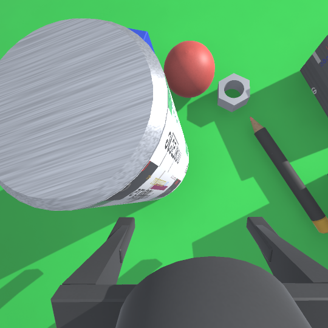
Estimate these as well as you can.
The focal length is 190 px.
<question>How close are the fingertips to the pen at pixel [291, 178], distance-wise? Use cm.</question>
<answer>The pen at pixel [291, 178] is 8.8 centimetres away.</answer>
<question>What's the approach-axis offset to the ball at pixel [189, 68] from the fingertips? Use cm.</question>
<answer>4.6 centimetres forward.</answer>
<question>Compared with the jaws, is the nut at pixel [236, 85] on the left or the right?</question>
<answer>right</answer>
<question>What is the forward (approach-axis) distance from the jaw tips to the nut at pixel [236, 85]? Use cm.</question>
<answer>Close to 7.2 centimetres.</answer>
